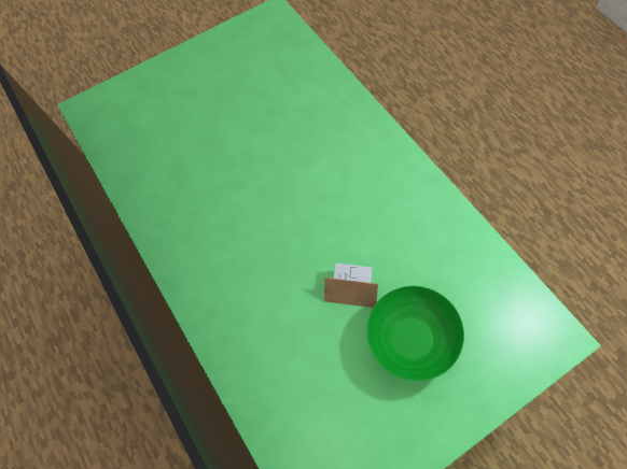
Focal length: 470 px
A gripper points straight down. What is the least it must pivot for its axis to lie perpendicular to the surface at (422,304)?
roughly 42°

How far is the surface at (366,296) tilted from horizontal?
roughly 54°

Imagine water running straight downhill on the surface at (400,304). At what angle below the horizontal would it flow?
roughly 42°

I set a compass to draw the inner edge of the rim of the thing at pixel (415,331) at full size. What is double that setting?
roughly 22.1 cm

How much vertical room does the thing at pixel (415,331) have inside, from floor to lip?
roughly 7.0 cm

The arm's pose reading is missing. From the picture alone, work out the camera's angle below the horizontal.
roughly 64°

